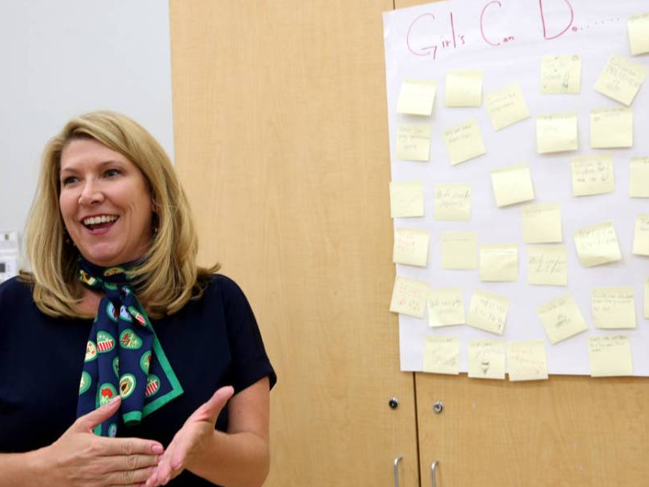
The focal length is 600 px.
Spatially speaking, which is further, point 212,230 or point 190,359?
point 212,230

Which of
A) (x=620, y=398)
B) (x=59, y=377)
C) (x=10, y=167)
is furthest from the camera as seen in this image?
(x=10, y=167)

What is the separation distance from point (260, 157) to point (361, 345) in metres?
0.57

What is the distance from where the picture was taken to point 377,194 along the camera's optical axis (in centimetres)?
151

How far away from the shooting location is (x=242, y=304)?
50.4 inches

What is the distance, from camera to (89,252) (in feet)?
3.91

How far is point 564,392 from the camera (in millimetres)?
1358

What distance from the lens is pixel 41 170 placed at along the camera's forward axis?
4.14 ft

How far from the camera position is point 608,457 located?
132 cm

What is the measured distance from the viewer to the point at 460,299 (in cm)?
144

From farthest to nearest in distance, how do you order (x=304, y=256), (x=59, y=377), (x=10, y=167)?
1. (x=10, y=167)
2. (x=304, y=256)
3. (x=59, y=377)

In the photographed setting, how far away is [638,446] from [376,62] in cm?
106

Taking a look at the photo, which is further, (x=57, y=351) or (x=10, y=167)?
(x=10, y=167)

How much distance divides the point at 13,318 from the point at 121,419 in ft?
0.94

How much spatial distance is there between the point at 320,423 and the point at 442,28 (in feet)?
3.38

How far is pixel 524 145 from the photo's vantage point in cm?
138

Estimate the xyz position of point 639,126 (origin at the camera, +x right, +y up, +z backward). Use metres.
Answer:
(0.68, 0.25, -1.30)

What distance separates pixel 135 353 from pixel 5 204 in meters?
1.46

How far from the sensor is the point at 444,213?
145 centimetres

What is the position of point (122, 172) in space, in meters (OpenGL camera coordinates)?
(-0.41, 0.14, -1.21)

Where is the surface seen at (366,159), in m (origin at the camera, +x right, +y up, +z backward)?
(0.11, 0.21, -1.52)

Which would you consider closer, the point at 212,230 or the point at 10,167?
the point at 212,230

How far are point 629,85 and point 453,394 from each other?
80cm
